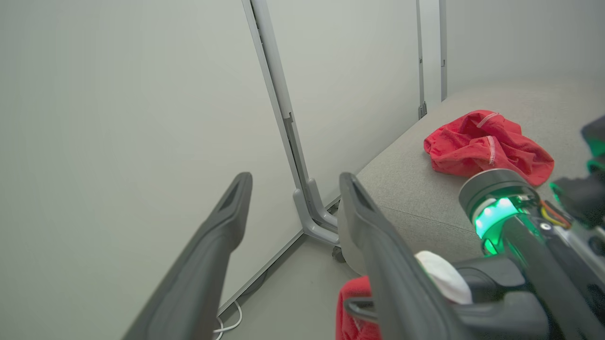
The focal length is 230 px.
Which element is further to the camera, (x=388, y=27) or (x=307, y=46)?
(x=388, y=27)

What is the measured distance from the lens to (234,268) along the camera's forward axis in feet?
2.207

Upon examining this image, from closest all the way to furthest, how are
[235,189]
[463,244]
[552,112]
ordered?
[235,189]
[463,244]
[552,112]

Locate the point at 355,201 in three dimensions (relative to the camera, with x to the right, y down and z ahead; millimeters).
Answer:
(19, 14, 84)

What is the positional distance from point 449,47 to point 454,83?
0.693ft

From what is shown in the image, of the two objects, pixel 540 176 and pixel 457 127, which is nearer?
pixel 540 176

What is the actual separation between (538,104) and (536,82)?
29.4 centimetres

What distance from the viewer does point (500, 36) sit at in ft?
3.508

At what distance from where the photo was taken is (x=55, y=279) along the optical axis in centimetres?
39.9

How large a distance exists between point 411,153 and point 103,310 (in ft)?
2.591

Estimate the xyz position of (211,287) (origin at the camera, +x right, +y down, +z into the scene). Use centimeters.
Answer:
(-2.6, 3.6, 6.6)

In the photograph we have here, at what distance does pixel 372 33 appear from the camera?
1.011 meters

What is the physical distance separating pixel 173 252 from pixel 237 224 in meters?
0.579

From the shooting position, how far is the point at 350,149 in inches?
40.41

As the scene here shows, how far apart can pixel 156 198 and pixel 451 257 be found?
0.598 m

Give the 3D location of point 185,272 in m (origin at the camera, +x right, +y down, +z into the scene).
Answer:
(-0.032, 0.031, 0.063)

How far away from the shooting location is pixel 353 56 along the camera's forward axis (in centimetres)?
94.3

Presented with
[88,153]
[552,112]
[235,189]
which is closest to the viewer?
[235,189]

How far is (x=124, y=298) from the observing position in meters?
0.486

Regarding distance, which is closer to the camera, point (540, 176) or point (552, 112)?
point (540, 176)

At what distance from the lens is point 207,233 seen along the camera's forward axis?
0.246 ft

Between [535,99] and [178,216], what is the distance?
1093mm

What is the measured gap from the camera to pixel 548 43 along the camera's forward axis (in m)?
0.931
